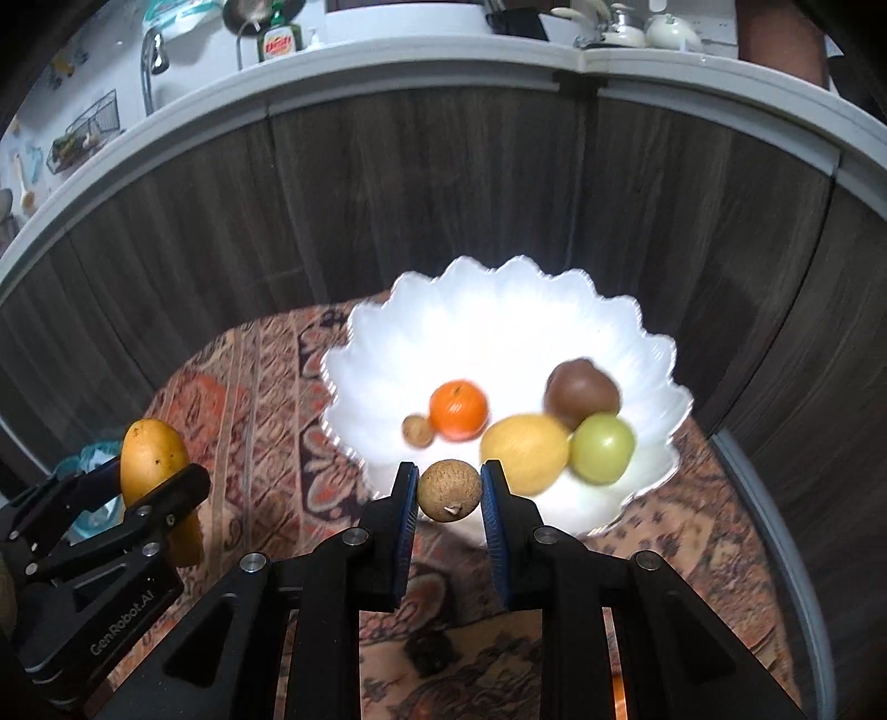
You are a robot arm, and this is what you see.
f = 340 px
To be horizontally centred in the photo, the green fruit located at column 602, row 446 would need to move left.
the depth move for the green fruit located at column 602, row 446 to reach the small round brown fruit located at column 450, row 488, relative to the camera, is closer
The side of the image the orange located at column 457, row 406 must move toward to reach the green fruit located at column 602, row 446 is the right.
